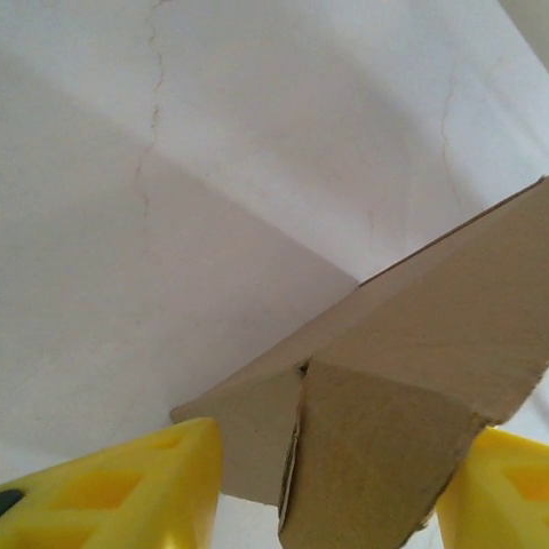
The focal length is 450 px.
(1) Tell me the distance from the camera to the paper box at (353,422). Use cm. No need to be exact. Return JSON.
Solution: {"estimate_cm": 9}
